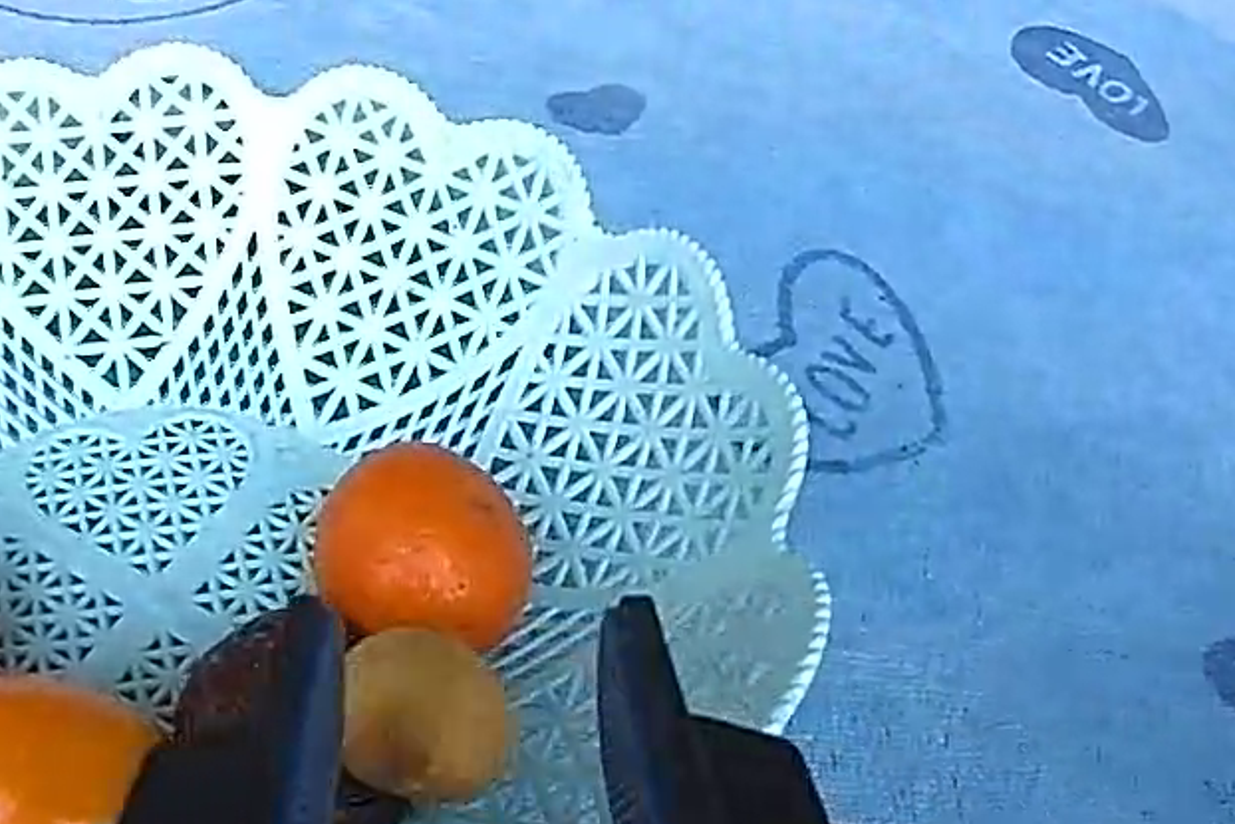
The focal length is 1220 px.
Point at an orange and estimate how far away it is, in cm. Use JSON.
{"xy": [423, 541], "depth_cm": 19.6}
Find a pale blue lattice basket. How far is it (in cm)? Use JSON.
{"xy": [102, 326], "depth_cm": 25.8}
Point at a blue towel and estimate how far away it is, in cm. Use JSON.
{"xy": [1150, 273], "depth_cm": 32.8}
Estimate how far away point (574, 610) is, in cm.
21.1
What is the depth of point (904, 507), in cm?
25.4
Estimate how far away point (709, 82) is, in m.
0.389
